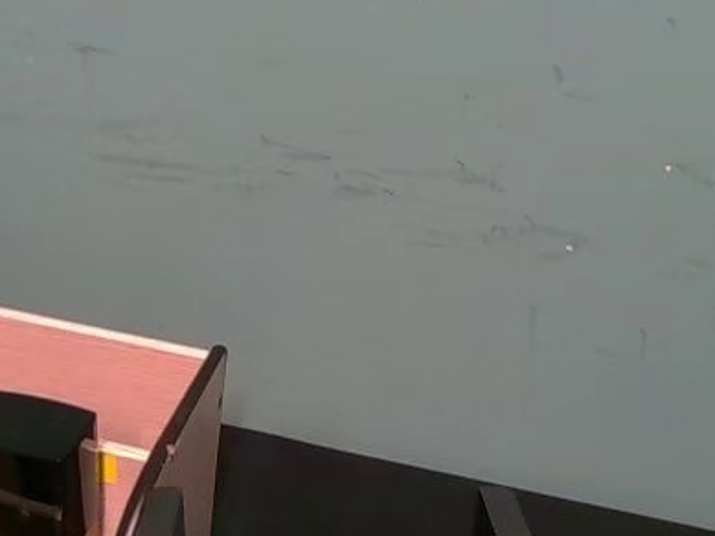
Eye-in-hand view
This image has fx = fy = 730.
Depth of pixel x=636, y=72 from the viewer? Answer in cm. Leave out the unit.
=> 36.8
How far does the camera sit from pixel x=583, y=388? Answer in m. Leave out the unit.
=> 0.439
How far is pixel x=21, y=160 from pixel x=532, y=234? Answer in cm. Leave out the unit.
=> 30.1
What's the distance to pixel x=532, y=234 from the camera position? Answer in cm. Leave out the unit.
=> 40.6
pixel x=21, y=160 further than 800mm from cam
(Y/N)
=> N
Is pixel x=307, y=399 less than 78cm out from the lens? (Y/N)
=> Y
